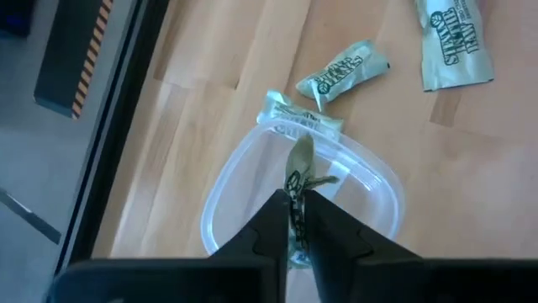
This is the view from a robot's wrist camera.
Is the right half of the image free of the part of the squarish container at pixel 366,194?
No.
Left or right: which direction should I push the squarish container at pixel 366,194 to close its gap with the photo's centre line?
Left.
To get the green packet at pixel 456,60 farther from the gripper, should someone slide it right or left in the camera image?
Right.
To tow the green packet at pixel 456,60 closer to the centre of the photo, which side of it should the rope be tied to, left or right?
Left.
